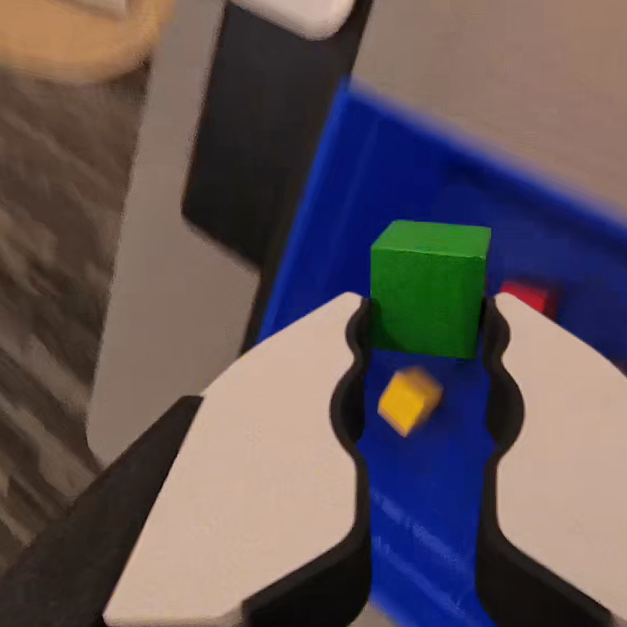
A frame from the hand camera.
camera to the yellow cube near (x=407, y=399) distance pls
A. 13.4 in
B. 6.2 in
A.

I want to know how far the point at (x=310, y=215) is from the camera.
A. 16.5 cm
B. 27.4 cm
B.

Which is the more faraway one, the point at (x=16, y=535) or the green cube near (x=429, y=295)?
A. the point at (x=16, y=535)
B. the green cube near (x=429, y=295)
A.

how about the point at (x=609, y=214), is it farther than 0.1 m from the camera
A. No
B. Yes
B.

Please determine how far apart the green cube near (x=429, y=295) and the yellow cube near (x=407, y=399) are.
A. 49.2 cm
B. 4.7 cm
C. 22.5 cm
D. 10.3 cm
C.

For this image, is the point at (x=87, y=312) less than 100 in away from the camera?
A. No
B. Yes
B.

